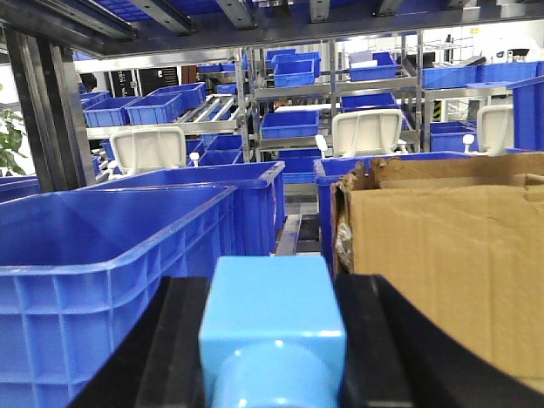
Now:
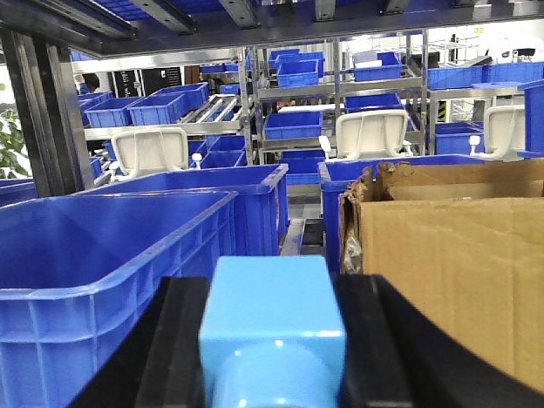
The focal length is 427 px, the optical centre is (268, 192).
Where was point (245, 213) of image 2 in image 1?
[243, 206]
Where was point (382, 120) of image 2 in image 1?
[377, 120]
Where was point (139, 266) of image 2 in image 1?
[149, 247]
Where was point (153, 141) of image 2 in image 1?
[151, 140]
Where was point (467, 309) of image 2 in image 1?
[448, 287]
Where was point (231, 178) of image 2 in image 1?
[229, 174]
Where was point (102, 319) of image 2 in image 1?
[117, 294]
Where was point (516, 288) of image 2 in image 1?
[492, 267]
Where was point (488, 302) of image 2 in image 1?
[467, 280]
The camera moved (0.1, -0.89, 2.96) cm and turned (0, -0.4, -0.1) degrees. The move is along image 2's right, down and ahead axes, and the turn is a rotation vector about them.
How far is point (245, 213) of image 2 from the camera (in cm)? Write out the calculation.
In image 1: (243, 206)
Lens distortion: small
Corrected for the turn = (243, 206) rotated by (0, 0.4, 0.1) degrees = (246, 206)
Parallax in y = 206 - 213 = -7 px, too small to triangulate
Depth by eye: about 66.6 cm
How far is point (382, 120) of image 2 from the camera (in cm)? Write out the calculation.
In image 1: (377, 120)
Lens distortion: small
Corrected for the turn = (377, 120) rotated by (0, 0.4, 0.1) degrees = (380, 120)
Parallax in x = 380 - 382 = -2 px, too small to triangulate
Depth by eye: about 218.0 cm
